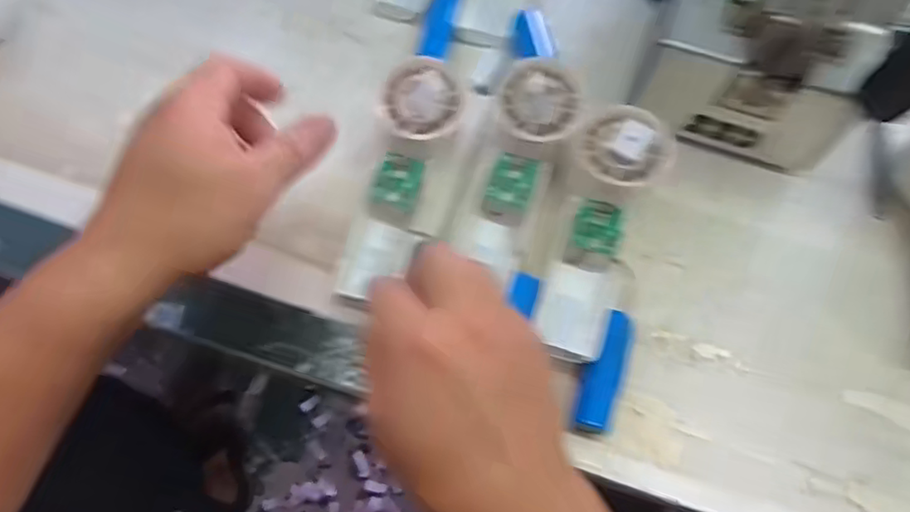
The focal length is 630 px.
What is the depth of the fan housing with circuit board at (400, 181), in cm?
38.6
